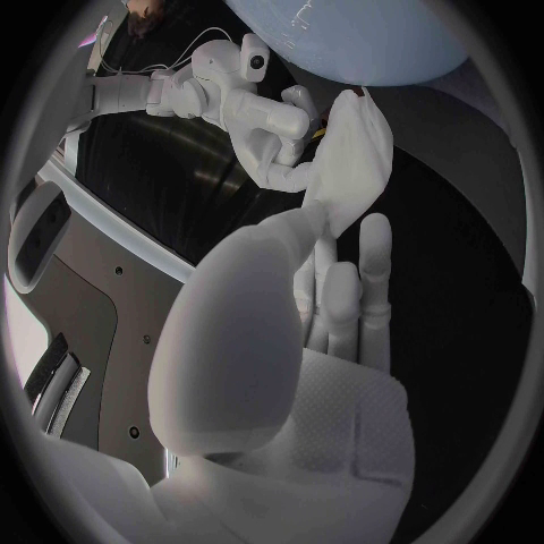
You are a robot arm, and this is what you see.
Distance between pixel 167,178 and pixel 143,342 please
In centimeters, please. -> 106.4 centimetres
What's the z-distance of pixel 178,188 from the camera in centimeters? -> 102.5 centimetres
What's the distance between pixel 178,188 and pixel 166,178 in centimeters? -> 12.7 centimetres
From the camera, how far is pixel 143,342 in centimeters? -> 91.8 centimetres
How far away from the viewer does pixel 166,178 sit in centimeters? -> 95.3 centimetres
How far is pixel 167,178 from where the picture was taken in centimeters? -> 95.6 centimetres
